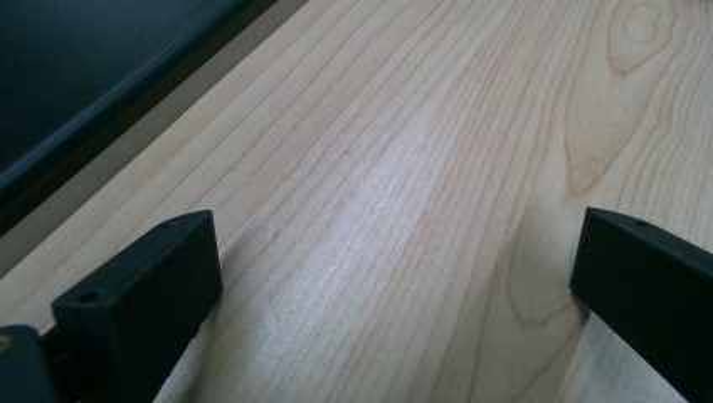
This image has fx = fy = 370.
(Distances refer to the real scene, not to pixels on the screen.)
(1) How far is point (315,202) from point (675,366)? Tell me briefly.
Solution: 0.091 m or so.
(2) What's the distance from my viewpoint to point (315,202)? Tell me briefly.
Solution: 0.115 m, roughly.
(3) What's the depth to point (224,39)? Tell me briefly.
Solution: Maybe 0.148 m.
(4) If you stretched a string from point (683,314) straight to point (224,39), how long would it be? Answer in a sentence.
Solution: I get 0.164 m.
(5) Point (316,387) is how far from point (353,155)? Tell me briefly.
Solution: Straight line: 0.070 m.
